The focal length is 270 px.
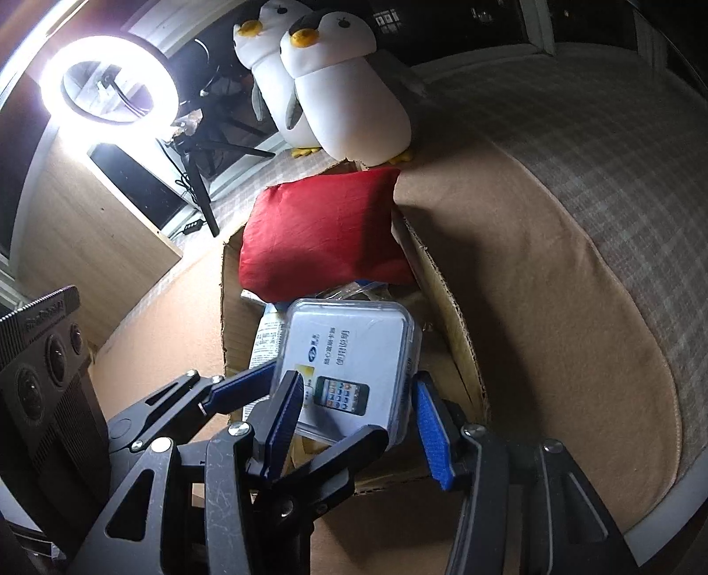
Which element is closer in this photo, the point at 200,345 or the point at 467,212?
the point at 467,212

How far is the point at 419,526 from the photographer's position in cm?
14.7

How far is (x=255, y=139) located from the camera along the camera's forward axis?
1.502 feet

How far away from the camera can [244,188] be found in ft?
1.476

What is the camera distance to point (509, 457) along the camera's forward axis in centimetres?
6.1

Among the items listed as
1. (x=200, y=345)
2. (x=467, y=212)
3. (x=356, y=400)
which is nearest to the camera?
(x=356, y=400)

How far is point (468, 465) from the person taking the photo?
66mm

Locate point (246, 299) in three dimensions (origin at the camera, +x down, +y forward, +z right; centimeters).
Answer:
(-0.6, 25.3, -10.6)

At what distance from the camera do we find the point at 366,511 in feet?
0.548

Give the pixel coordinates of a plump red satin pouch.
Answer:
(319, 239)

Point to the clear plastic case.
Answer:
(350, 354)

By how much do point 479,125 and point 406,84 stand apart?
0.124 meters

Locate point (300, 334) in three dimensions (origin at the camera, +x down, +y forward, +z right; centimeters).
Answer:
(1.5, 13.8, -2.8)

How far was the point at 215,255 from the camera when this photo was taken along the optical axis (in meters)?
0.388

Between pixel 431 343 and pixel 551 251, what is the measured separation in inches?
5.17

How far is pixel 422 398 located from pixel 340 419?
0.039 meters

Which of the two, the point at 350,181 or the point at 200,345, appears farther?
the point at 200,345

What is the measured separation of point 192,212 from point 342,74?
0.474 meters

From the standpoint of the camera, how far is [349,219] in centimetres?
16.5

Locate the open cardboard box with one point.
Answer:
(447, 319)
